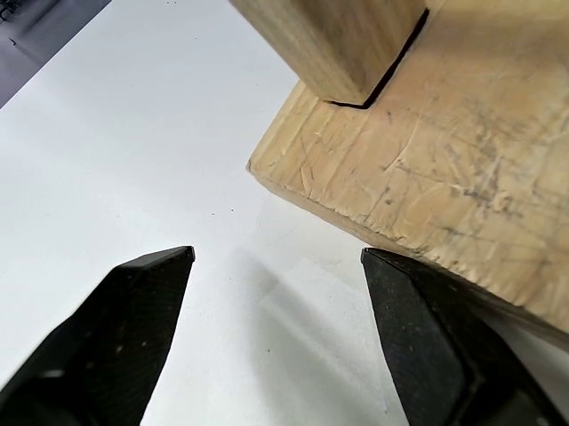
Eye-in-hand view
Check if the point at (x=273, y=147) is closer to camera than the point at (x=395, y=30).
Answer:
no
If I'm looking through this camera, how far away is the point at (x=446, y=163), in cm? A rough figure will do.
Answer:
8
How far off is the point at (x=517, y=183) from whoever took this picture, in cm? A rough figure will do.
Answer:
7
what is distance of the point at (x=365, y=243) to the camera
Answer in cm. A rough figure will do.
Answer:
11
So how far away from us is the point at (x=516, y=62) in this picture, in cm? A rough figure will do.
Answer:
8
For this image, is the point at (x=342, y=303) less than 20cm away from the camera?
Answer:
yes
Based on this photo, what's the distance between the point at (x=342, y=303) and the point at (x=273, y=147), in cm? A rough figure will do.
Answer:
8
